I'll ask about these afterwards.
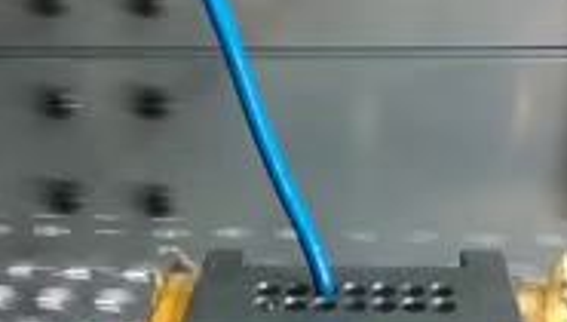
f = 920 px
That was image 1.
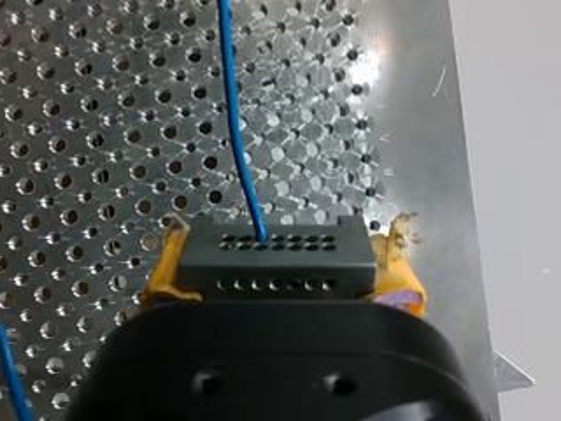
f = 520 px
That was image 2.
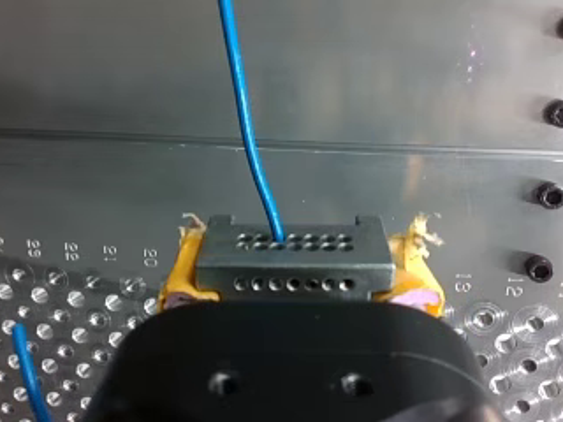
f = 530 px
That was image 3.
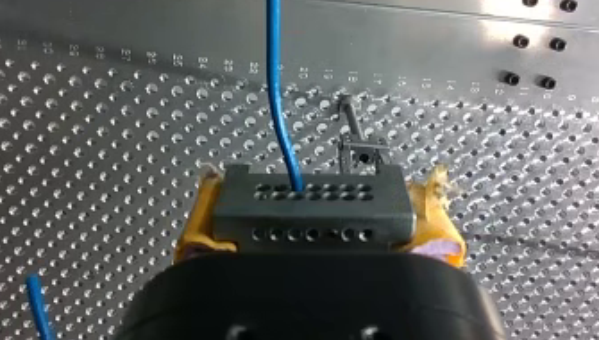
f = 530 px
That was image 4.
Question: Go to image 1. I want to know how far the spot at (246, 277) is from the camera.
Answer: 13 cm

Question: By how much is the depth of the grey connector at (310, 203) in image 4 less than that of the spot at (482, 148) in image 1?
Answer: 15 cm

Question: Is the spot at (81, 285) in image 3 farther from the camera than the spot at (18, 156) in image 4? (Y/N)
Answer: N

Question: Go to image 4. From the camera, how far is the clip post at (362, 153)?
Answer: 33 cm

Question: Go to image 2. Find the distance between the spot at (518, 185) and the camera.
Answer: 33 cm

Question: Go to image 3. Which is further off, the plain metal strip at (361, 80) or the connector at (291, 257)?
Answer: the plain metal strip

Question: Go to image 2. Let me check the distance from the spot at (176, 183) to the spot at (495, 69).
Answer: 21 cm

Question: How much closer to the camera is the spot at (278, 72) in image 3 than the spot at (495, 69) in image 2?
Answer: 12 cm

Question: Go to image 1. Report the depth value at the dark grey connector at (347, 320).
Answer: 12 cm

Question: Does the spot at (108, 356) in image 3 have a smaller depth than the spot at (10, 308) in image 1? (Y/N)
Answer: Y

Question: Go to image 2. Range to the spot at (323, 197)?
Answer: 31 cm

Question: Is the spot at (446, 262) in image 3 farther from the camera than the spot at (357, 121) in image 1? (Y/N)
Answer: N

